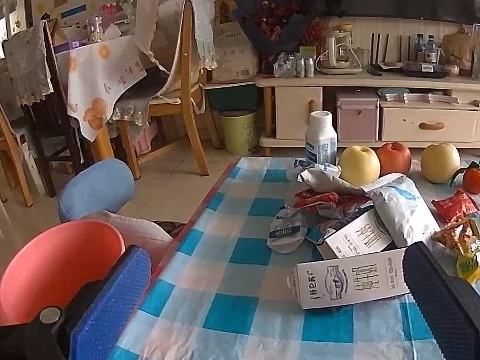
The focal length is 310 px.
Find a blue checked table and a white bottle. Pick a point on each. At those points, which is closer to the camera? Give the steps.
Blue checked table: pixel (256, 357), depth ≈ 27.4 cm
White bottle: pixel (321, 139), depth ≈ 54.4 cm
Compare the depths: 27.4 < 54.4
Closer: blue checked table
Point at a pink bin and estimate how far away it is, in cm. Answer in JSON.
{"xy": [59, 271], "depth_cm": 38.8}
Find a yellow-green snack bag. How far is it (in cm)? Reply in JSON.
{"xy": [474, 266], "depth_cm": 32.6}
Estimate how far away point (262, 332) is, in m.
0.305
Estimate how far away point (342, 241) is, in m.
0.366
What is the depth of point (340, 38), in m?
1.531
